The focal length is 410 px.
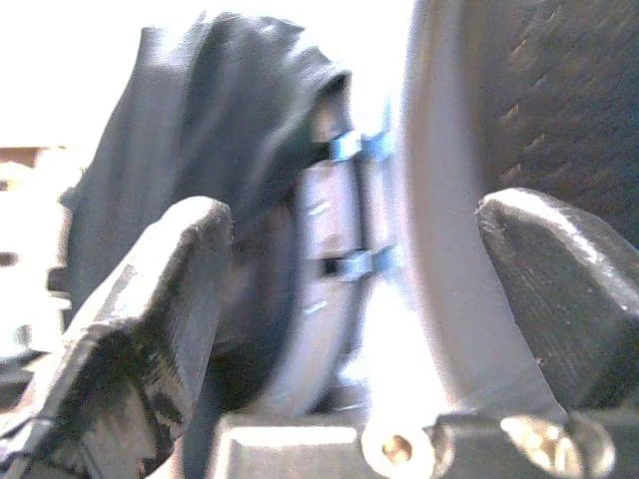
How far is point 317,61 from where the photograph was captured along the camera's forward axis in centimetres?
26.4

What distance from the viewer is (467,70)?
0.269 metres

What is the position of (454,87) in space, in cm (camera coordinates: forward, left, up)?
(26.3, -8.9, 9.7)

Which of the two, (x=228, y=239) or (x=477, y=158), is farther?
(x=477, y=158)

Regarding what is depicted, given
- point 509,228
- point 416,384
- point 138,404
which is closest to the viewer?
point 138,404

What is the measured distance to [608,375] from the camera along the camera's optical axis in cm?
6.0

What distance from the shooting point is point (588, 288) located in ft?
0.208

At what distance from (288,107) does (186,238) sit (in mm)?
209

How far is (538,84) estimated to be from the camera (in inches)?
11.67

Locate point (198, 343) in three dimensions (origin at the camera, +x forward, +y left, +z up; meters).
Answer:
(0.071, 0.021, -0.019)

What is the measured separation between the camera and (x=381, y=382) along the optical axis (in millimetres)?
253

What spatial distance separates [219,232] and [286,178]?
0.182 meters

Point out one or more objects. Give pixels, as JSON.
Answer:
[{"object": "grey door ring", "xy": [329, 270]}]

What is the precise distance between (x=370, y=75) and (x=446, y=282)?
0.453ft

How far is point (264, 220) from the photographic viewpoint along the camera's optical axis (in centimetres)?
26.3

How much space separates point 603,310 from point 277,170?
0.708ft

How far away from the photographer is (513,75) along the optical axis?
288 mm

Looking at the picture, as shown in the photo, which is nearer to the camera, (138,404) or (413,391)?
(138,404)
